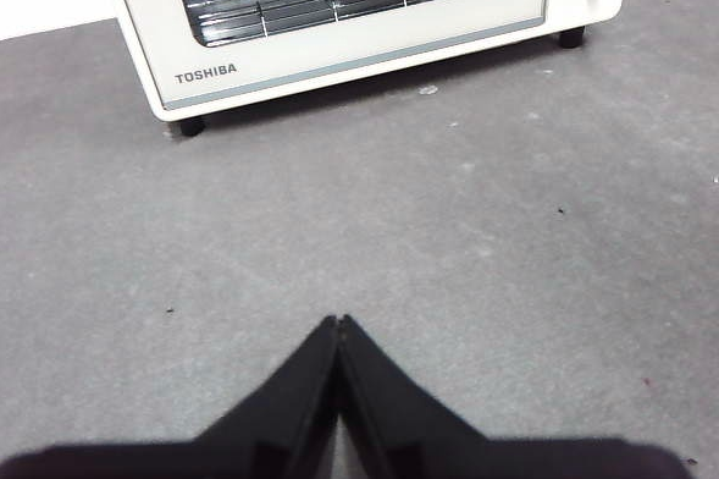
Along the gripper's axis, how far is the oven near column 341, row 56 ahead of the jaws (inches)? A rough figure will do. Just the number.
12
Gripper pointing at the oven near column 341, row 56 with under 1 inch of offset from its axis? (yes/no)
no
